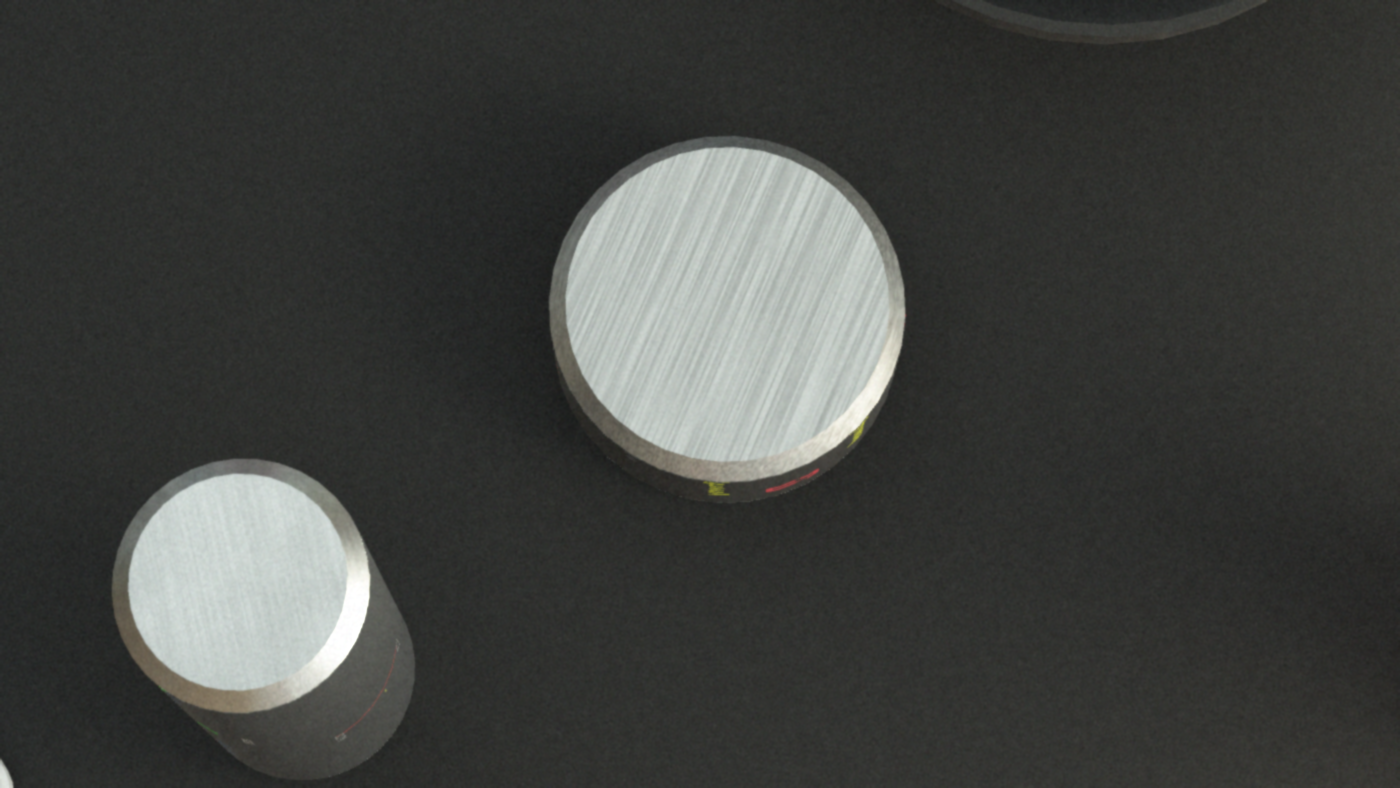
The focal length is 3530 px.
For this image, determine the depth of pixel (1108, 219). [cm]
88.0 centimeters
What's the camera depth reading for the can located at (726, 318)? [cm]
83.8 centimeters
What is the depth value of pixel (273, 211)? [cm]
87.9 centimeters
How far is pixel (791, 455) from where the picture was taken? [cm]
83.2 centimeters
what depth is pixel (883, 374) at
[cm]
83.7 centimeters
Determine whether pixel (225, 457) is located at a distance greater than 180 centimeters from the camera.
no
